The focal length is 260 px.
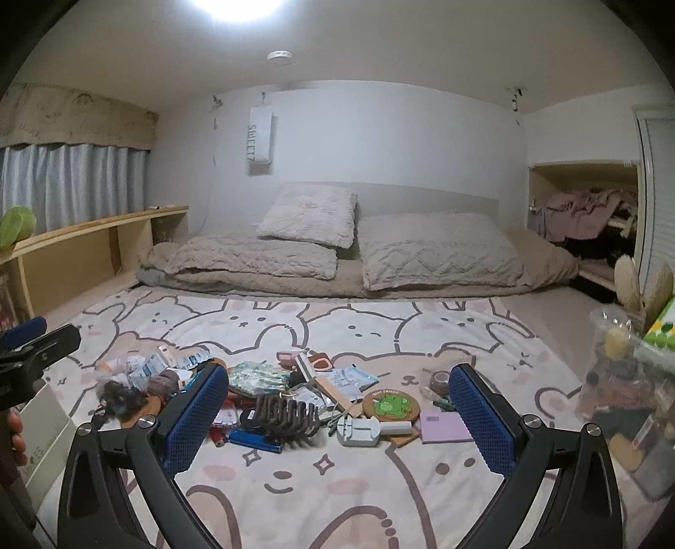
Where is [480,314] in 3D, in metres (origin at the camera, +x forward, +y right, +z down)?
(0.724, 0.436, 0.072)

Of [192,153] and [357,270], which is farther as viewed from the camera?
[192,153]

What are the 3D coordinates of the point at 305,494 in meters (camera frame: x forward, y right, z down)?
(0.243, -0.042, 0.245)

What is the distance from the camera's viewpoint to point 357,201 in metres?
1.227

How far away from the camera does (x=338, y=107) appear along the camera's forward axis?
41.77 inches

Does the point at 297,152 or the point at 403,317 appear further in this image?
the point at 297,152

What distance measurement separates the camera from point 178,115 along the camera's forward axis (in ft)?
3.401

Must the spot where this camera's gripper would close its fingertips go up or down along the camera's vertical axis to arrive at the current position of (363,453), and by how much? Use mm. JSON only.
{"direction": "down", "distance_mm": 189}

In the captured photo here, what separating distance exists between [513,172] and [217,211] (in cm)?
166.8

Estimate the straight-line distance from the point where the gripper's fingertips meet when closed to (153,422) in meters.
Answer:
0.092

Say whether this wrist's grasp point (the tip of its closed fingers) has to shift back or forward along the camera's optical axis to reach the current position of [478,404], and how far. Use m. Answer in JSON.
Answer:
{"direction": "back", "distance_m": 0.051}

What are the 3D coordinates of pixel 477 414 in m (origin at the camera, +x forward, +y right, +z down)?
(0.078, 0.050, 0.045)

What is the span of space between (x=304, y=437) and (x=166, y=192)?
1.511 metres

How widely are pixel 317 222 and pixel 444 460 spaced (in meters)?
0.914

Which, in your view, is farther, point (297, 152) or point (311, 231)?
point (297, 152)

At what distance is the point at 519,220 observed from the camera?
1228 millimetres

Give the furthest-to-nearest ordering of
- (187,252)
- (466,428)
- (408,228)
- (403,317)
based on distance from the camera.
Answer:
(408,228)
(187,252)
(403,317)
(466,428)

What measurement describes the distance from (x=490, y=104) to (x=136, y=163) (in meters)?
2.026

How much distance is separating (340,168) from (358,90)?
0.446 meters

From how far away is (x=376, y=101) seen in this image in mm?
1044

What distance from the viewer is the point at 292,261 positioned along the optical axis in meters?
0.921

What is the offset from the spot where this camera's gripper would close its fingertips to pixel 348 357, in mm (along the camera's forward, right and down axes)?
(422, 18, 106)

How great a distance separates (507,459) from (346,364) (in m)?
0.483

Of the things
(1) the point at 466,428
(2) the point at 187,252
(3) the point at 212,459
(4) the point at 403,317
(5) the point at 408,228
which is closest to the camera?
(3) the point at 212,459

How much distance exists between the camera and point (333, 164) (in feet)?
3.823

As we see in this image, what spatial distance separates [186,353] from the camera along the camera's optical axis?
1.743 feet

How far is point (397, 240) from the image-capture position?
0.964 m
